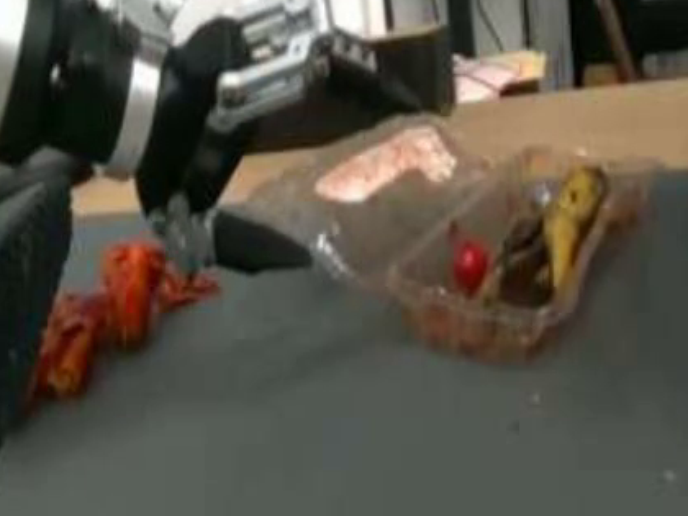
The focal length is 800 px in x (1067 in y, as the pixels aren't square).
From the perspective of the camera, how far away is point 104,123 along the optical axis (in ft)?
1.22

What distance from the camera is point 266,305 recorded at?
52.7 centimetres

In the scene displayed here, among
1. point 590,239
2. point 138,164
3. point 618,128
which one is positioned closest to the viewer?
point 138,164

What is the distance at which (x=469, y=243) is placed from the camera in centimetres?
47.9

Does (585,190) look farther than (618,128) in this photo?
No

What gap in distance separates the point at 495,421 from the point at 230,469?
125 mm

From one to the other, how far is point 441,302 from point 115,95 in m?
0.19

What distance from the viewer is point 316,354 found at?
0.46 metres

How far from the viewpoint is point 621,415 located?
363mm

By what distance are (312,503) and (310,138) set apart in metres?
0.51

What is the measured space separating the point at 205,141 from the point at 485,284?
16.5cm

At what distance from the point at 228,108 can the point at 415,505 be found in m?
0.17

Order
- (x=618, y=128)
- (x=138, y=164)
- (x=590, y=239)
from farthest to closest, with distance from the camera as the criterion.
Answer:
(x=618, y=128) → (x=590, y=239) → (x=138, y=164)

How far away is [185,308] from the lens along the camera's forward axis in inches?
21.60

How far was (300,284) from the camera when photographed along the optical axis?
54.8 cm

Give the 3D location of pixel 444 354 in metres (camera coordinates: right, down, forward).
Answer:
(0.054, 0.038, 0.433)

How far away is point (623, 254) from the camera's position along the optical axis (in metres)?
0.50

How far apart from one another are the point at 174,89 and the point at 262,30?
0.05m

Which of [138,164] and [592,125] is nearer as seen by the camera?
[138,164]

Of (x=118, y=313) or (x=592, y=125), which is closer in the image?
(x=118, y=313)

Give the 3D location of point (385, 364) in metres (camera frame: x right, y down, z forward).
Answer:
(0.023, 0.043, 0.439)

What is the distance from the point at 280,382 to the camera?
0.44 m

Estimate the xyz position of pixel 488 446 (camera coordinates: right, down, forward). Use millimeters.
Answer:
(64, 62, 361)
